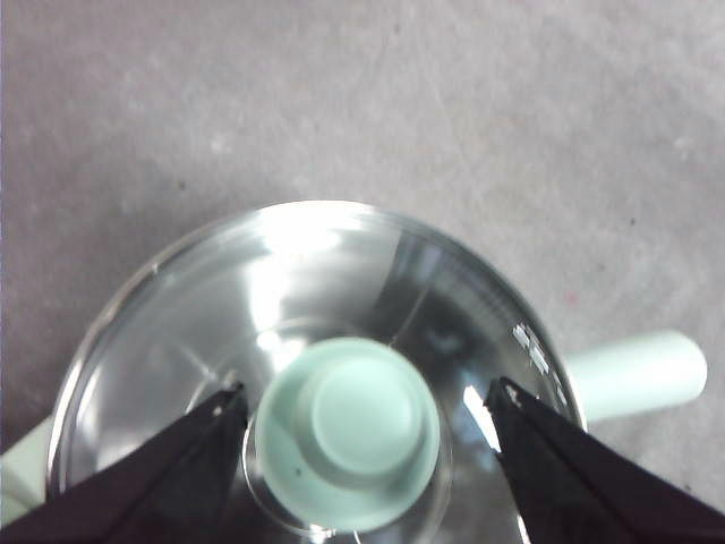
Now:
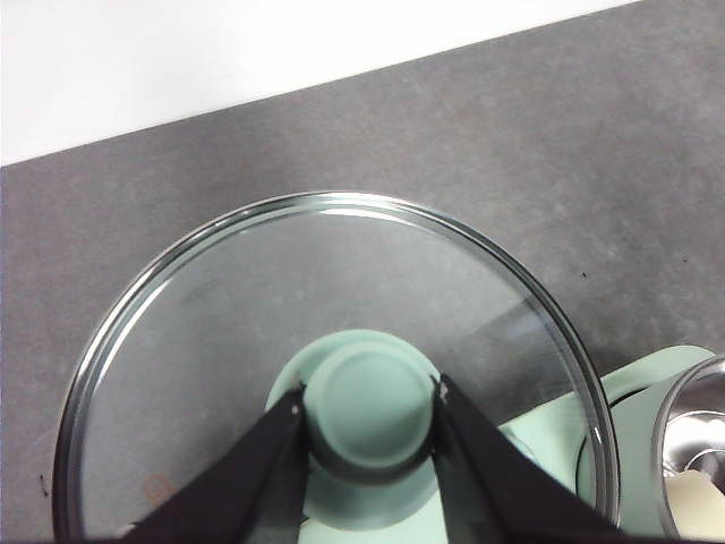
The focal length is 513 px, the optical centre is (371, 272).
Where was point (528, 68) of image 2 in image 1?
out of view
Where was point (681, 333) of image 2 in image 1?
hidden
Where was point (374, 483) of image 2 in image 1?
moved
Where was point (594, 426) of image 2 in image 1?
moved
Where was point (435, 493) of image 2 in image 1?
moved
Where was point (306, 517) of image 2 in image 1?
moved
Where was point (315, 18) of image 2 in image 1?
out of view
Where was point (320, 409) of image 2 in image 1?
moved
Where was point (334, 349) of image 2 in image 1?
moved
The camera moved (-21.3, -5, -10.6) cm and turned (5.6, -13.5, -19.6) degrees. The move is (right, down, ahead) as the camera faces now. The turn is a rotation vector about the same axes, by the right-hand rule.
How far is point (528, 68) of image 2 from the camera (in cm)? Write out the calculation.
Match in image 1: out of view, so can't triangulate
Depth ≈ 57.0 cm
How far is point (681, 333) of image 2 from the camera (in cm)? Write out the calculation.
Match in image 1: hidden, so can't triangulate
Depth ≈ 45.0 cm
